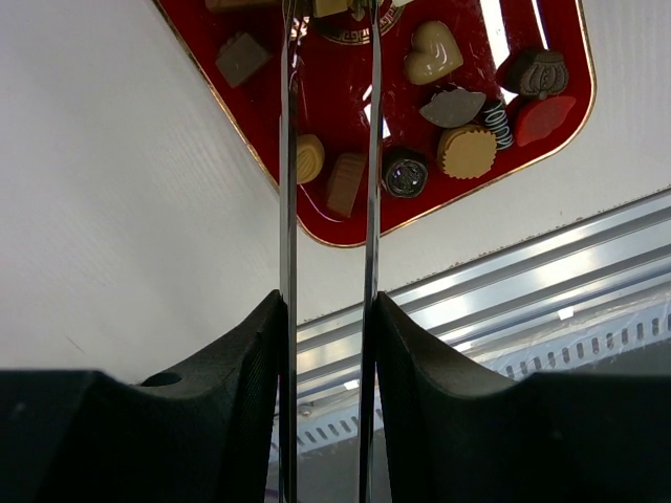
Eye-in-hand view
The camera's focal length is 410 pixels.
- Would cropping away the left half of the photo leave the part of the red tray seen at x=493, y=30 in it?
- Yes.
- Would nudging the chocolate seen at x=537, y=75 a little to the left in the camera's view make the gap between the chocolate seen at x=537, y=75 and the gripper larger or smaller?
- Smaller.
